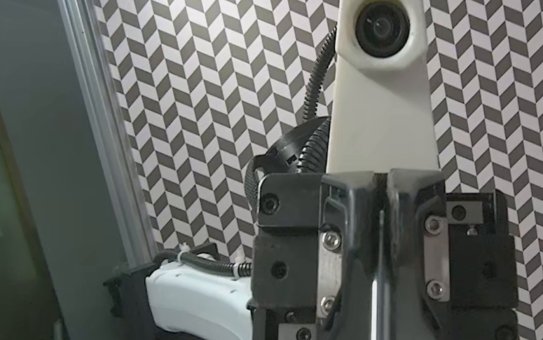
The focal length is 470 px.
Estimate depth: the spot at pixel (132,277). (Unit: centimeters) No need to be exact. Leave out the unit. 47
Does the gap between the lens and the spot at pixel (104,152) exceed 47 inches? No.
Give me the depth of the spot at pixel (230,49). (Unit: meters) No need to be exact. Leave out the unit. 0.71
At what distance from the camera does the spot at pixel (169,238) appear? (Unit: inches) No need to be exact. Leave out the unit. 30
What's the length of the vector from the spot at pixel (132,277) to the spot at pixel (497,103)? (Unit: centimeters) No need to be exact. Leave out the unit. 50
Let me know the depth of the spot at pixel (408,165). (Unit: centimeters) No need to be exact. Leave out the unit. 17
